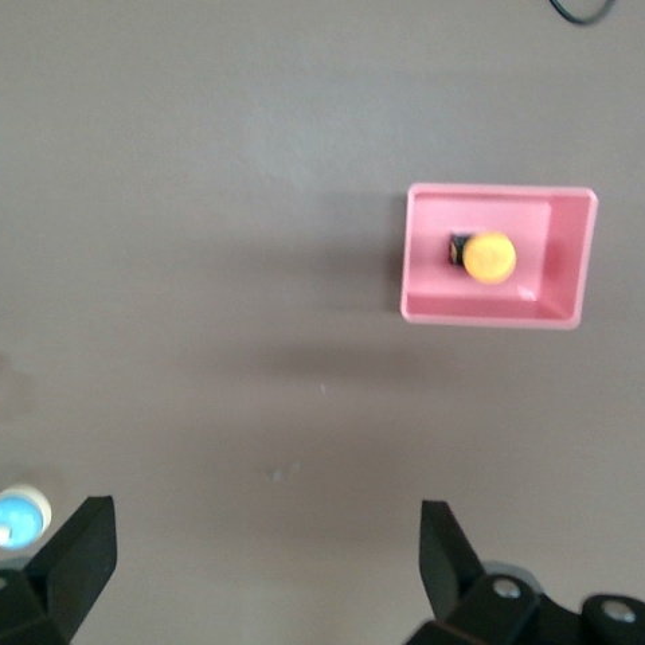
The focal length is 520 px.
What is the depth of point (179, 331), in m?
0.522
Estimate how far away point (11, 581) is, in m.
0.108
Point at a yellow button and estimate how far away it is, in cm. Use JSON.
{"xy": [489, 251], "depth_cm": 40.2}
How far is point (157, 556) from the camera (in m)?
0.586
